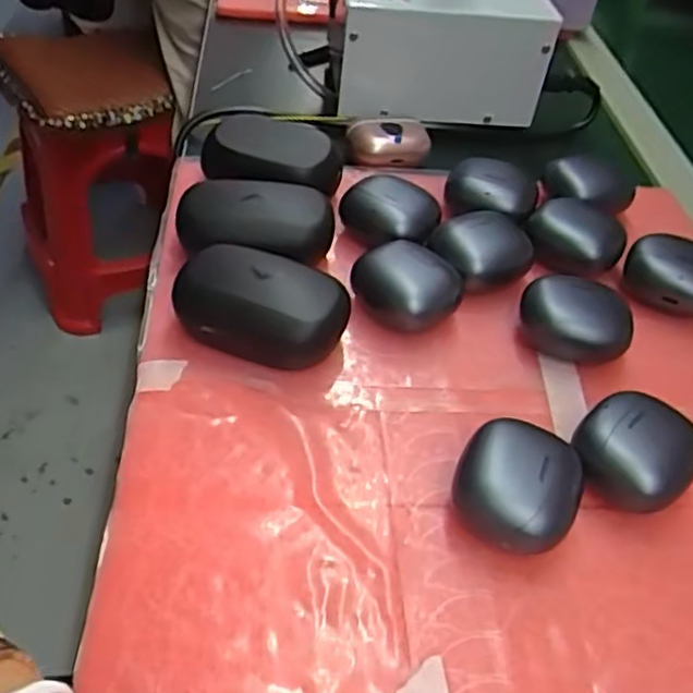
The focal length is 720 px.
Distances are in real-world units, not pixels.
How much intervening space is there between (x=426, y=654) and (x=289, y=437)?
0.367 feet

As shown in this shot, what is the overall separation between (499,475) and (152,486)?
14.7 centimetres

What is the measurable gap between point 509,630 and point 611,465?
0.084 meters

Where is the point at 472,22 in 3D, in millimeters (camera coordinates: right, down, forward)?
(86, -220, 487)

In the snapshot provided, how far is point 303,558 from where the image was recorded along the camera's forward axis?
0.949 ft

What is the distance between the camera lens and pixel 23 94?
1.091 metres

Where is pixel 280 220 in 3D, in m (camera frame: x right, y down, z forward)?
(-0.036, -0.069, 0.394)

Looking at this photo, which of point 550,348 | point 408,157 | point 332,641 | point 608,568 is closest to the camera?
point 332,641

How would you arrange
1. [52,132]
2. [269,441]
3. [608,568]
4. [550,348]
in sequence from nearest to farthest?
[608,568] < [269,441] < [550,348] < [52,132]

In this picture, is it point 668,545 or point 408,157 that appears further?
point 408,157

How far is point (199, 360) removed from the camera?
1.184 ft

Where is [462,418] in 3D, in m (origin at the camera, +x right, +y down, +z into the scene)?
(0.056, 0.035, 0.348)

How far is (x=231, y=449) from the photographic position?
324 millimetres

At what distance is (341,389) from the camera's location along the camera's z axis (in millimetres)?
354

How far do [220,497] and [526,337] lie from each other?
18.0cm

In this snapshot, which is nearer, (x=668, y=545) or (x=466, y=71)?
(x=668, y=545)

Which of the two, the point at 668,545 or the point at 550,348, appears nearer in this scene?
the point at 668,545

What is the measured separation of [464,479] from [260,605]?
9.6 cm

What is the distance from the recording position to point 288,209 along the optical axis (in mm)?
396

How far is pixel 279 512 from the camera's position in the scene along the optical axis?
303mm

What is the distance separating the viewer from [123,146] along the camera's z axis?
1156mm

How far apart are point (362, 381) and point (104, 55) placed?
1085mm

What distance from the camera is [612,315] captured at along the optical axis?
37.1cm
